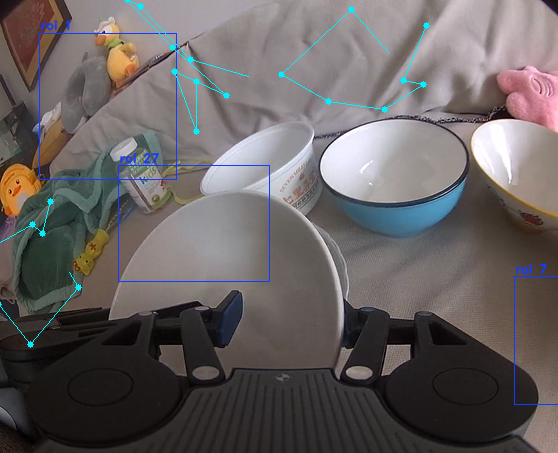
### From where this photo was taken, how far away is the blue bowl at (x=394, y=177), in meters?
0.252 m

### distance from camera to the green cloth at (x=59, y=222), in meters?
0.477 m

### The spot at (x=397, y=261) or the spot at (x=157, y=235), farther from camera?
the spot at (x=397, y=261)

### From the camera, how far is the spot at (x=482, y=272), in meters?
0.170 m

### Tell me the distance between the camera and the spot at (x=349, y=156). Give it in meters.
0.254 m

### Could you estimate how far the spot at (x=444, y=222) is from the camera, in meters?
0.218 m

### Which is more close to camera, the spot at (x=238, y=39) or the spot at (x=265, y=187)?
the spot at (x=265, y=187)

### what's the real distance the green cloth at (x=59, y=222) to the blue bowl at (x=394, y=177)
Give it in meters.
0.719 m

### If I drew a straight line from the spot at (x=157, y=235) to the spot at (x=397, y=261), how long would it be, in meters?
0.196 m

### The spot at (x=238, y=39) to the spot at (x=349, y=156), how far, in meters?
0.345 m

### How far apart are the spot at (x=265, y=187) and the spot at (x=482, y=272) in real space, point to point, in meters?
0.213 m

